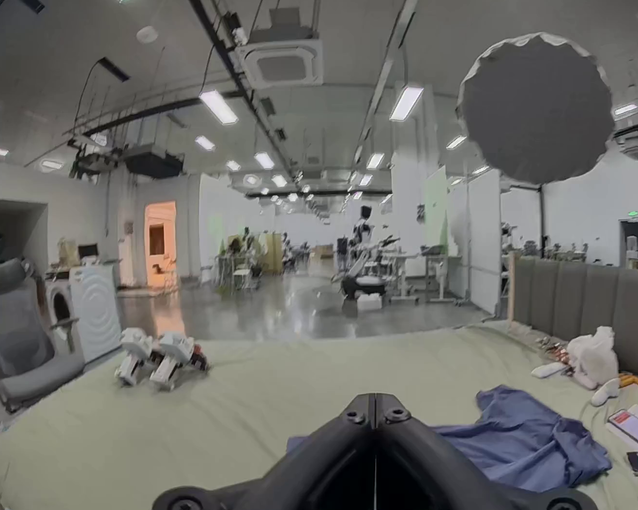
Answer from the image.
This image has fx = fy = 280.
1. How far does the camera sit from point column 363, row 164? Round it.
It's roughly 771 centimeters from the lens.
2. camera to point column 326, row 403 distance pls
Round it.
Maybe 68 centimeters.
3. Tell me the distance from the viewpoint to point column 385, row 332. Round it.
Roughly 269 centimeters.
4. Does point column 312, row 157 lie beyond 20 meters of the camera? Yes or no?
no
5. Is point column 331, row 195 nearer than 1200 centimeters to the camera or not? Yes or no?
yes
